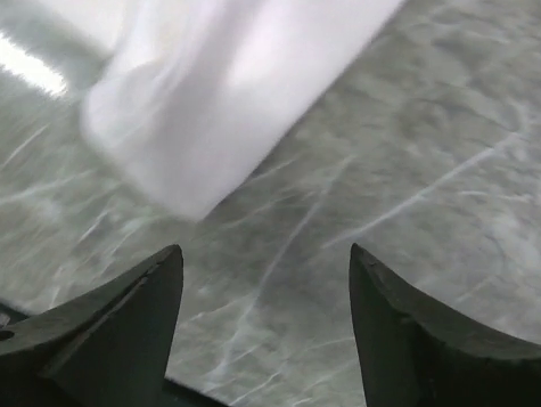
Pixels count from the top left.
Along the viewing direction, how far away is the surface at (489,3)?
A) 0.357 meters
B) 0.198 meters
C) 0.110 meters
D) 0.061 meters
B

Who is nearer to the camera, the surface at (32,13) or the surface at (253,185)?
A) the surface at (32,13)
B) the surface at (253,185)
A

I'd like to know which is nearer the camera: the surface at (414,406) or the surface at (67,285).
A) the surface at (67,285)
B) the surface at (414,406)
B

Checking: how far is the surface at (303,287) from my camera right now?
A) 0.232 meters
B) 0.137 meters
A

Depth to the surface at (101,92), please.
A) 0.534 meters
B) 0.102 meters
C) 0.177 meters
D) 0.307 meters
C

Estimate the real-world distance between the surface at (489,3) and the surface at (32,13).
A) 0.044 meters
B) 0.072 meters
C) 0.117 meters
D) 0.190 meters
D

